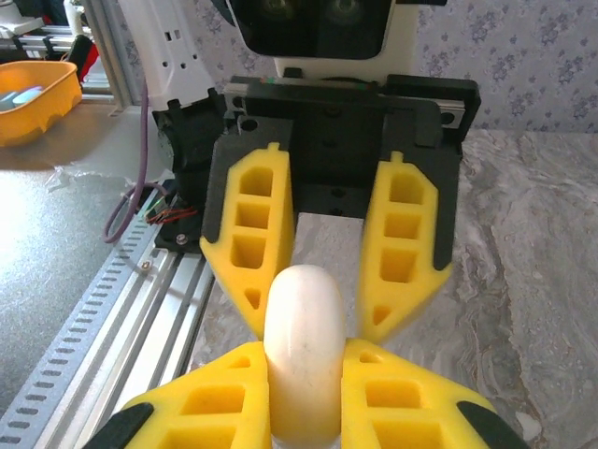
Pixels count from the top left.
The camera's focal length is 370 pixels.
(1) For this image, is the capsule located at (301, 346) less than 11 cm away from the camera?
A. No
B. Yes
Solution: B.
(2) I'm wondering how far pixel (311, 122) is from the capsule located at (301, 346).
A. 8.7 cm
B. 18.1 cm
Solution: A.
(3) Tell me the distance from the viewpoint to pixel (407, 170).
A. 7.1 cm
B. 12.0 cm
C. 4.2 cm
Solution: B.
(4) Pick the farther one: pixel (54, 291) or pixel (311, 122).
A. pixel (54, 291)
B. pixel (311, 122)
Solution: A.
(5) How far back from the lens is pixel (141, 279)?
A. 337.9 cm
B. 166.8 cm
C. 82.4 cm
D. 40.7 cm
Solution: D.
